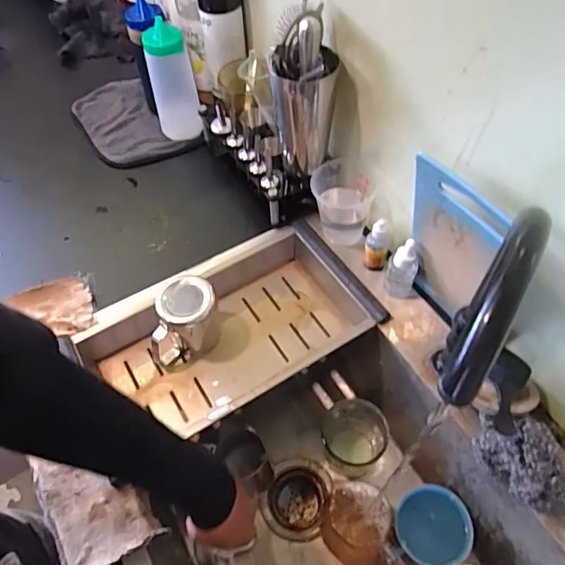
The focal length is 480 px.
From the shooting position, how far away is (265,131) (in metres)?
0.72

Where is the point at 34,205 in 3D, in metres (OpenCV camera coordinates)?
(-0.394, -0.122, 0.769)

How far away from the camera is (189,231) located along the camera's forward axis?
72.5 cm

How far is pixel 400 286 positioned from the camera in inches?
25.11

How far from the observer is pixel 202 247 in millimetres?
701

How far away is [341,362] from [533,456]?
0.39m

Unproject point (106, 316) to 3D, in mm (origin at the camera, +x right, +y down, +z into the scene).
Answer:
(-232, 45, 639)

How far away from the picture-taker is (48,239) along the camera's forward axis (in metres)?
0.74

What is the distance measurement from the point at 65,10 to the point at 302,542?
1.16m

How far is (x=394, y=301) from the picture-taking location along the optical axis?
0.69 m

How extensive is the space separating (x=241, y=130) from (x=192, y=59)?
0.686ft

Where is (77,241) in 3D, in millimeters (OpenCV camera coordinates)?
(-310, -61, 734)

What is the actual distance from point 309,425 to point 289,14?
23.78 inches

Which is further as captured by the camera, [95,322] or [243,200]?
[243,200]

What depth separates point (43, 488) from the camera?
512 mm

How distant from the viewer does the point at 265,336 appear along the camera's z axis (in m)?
0.67

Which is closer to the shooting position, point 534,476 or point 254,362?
point 534,476

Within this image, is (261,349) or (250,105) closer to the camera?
(261,349)

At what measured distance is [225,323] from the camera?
0.69 m

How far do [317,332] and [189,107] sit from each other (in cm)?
45.4

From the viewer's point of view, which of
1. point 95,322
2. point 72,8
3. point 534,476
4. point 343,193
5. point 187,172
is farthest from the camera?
point 72,8

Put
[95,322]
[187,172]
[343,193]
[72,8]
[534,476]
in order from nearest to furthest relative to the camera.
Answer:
[534,476] → [95,322] → [343,193] → [187,172] → [72,8]

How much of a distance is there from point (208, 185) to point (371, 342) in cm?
37.1
